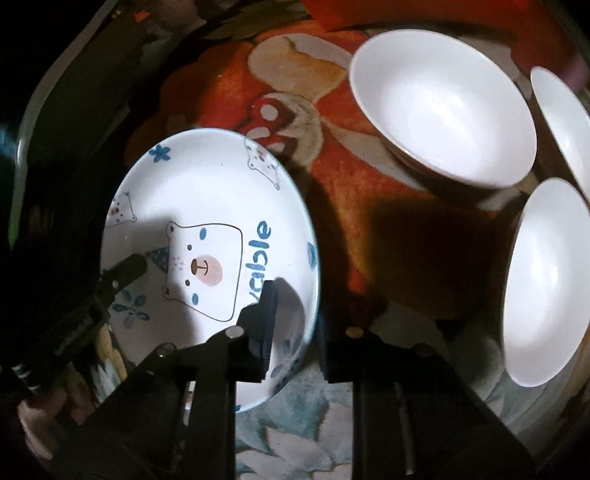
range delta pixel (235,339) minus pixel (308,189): -2.8 in.
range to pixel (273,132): 6.3 in.
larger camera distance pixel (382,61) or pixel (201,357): Pixel (382,61).
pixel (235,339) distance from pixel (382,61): 6.6 in.
